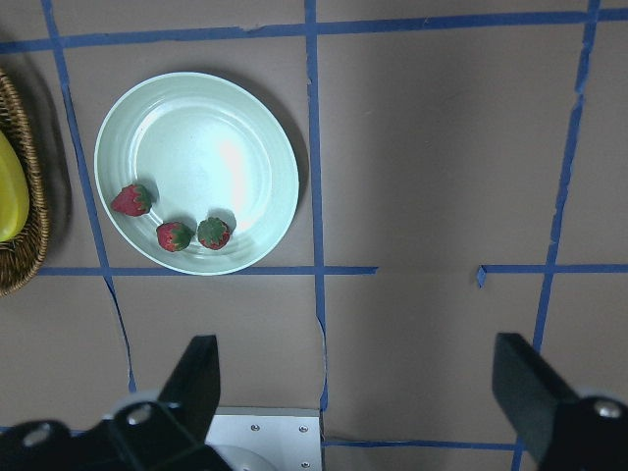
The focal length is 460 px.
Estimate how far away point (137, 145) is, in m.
0.44
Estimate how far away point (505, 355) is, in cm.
13.4
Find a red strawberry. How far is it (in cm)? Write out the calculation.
Pixel: (131, 201)
Endpoints: (113, 200), (150, 200)
Size in the image = 150 − 113 = 37 px
Real size ≈ 3.5 cm
Depth = focal length × real size / size in the image = 460 × 3.5 / 37 = 43.5 cm
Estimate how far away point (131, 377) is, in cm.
56.2
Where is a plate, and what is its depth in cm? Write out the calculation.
Pixel: (186, 134)
Endpoints: (120, 98), (271, 248)
Size in the image = √((271 − 120)² + (248 − 98)²) = 213 px
Real size ≈ 19.4 cm
Depth = focal length × real size / size in the image = 460 × 19.4 / 213 = 41.9 cm
